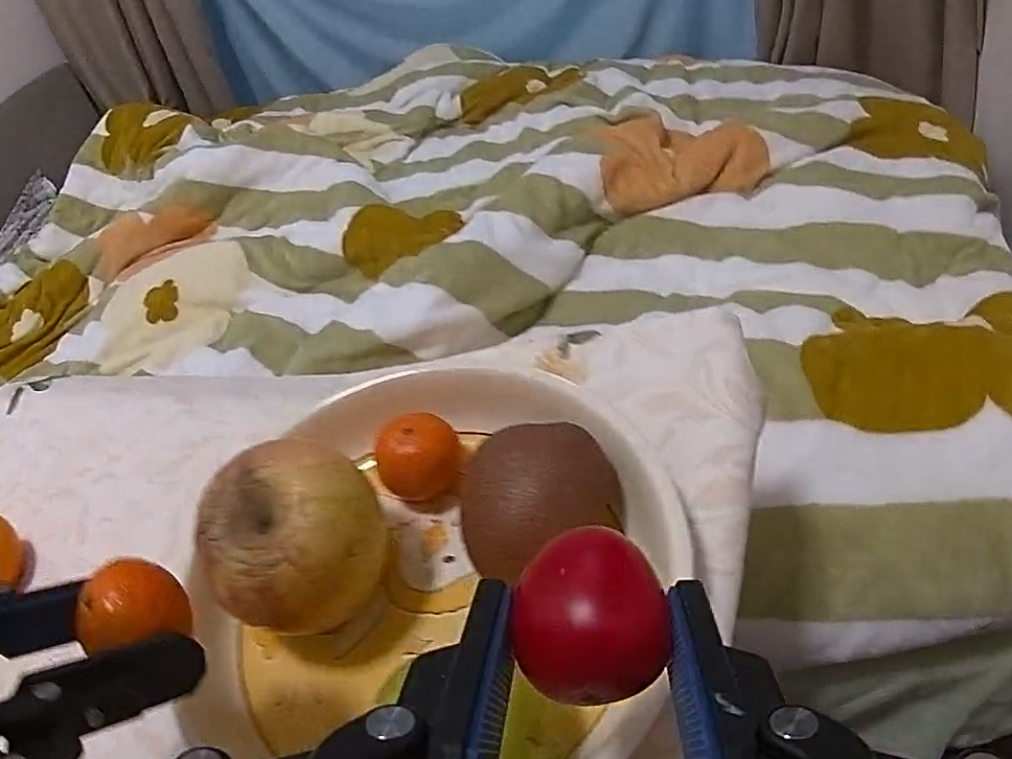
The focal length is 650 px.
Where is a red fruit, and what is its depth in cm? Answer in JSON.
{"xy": [587, 620], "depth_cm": 10.6}
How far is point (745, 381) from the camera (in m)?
0.272
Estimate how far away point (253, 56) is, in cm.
130.1
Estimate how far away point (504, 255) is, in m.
0.612
